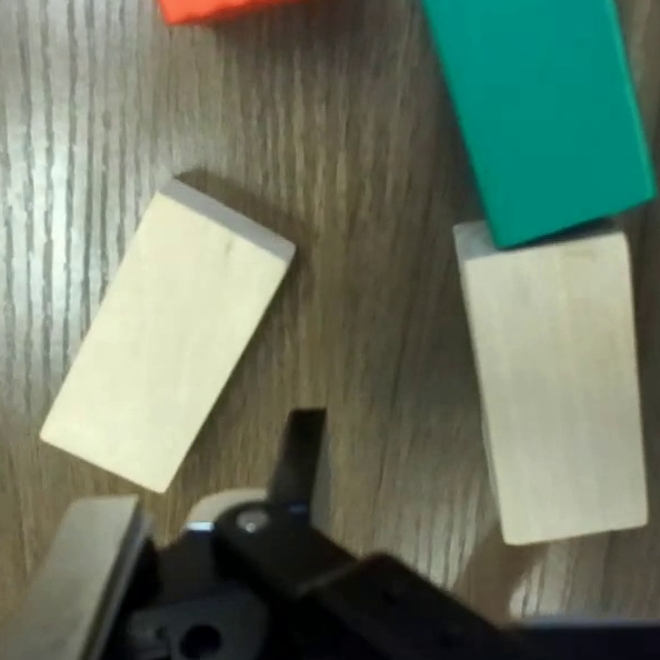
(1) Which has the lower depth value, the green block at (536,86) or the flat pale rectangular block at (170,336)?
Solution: The green block is the nearer one.
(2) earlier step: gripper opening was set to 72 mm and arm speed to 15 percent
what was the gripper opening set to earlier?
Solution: the gripper opening was set to 72 mm.
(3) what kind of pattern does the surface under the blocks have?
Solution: streaky wood grain
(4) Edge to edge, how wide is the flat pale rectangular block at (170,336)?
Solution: Somewhere near 29 millimetres.
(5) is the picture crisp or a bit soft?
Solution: a bit soft and blurry
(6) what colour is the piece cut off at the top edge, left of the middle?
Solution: bright orange-red
